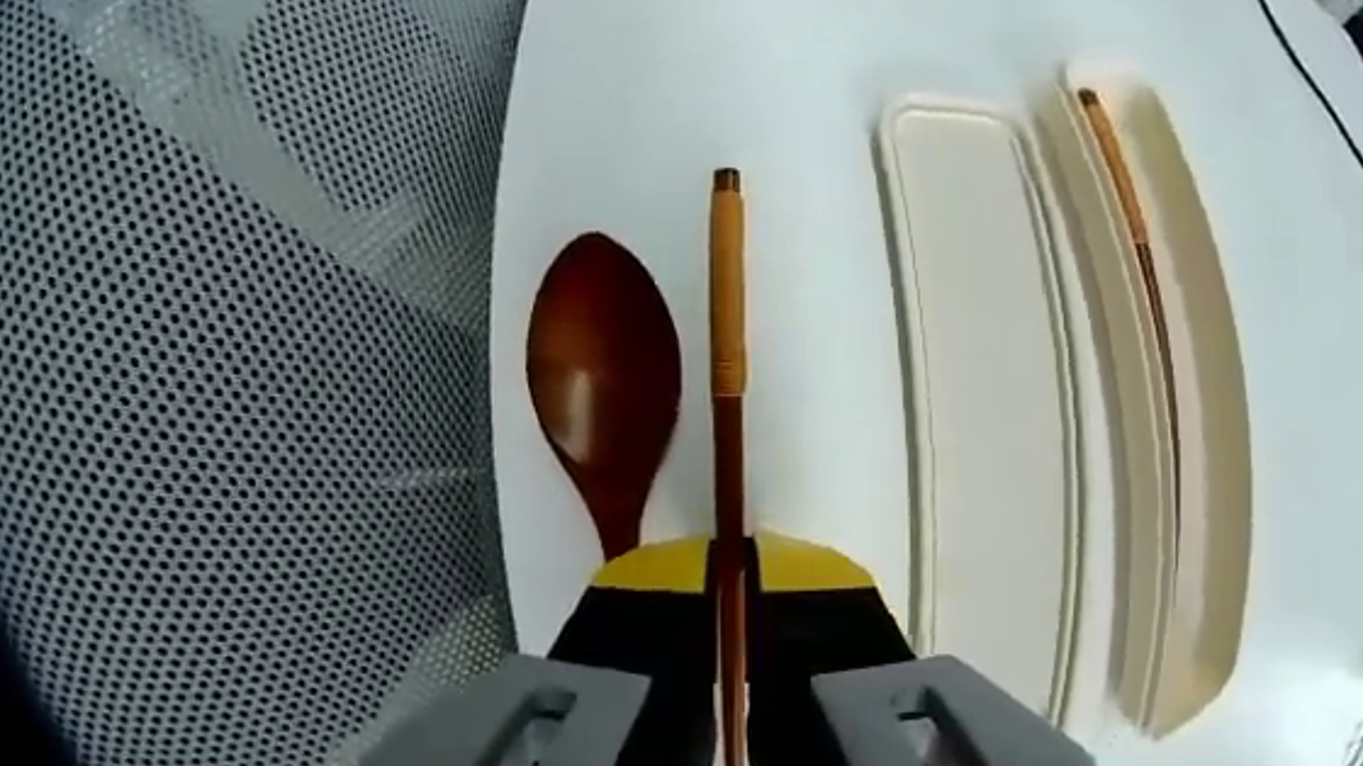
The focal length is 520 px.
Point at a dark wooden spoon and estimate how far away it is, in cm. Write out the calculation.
Location: (604, 358)
Edge pixels: (531, 396), (680, 396)
Size in pixels = 680 - 531 = 149 px
Physical size ≈ 3.8 cm
Distance from the camera = focal length × physical size / size in pixels = 520 × 3.8 / 149 = 13.3 cm
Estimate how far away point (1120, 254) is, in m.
0.131
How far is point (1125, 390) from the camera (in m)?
0.125
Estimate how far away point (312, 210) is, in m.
0.105
